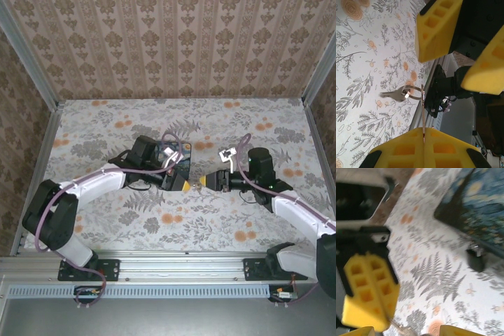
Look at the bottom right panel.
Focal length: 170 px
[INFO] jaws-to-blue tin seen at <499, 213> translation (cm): right 10.6, then up 4.9, then forward 12.7
